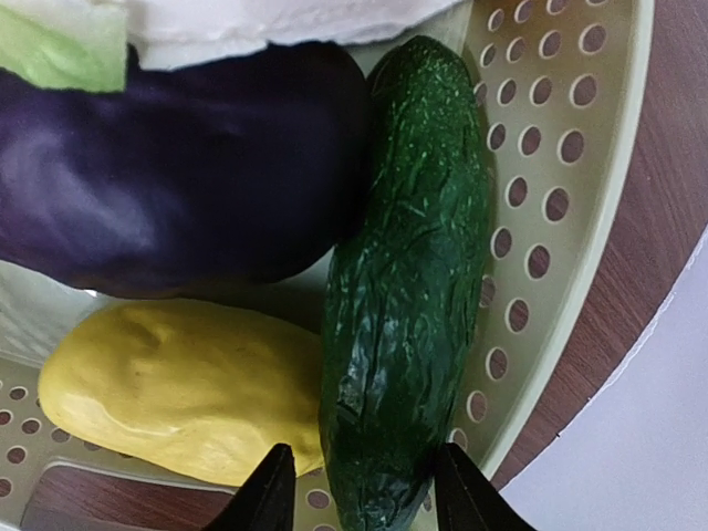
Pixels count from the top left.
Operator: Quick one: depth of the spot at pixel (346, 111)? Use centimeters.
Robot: 7.3 cm
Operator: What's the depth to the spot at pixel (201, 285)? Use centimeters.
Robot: 7.5 cm
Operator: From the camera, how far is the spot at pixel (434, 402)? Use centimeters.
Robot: 8.5 cm
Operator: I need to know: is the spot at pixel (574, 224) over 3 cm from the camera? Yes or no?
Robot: yes
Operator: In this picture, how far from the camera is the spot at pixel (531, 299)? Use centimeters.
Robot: 8.8 cm
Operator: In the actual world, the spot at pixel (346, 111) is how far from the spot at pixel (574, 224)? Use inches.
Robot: 2.2 in
